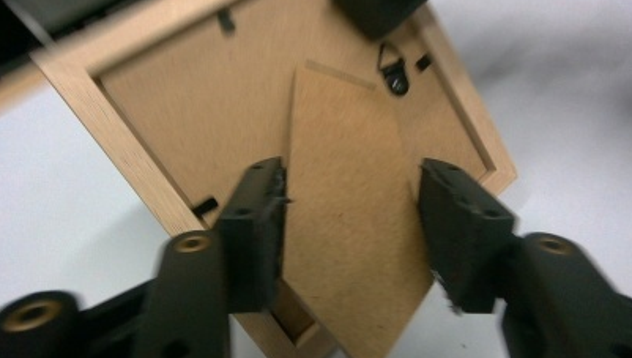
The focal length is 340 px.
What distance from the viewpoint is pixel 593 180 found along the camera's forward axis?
151mm

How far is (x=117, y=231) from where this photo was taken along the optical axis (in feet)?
0.609

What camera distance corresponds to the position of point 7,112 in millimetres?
277

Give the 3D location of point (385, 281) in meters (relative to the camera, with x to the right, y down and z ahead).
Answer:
(0.016, 0.023, 0.077)

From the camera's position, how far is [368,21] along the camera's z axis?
0.398ft

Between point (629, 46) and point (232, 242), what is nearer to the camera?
point (232, 242)

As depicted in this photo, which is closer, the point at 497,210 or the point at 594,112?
the point at 497,210

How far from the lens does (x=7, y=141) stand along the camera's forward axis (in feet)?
0.833

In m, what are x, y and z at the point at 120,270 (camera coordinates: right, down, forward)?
(-0.097, 0.045, 0.171)

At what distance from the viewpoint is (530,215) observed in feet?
0.483

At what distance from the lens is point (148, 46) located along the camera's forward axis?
0.347 feet

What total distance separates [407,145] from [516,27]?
0.527 ft

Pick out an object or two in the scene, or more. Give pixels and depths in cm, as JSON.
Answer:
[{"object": "cardboard easel stand", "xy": [349, 205], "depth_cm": 8.4}]

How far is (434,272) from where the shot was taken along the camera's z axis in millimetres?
82

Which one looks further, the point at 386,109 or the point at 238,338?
the point at 238,338

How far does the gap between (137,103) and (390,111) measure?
0.079m

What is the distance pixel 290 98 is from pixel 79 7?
1697 mm
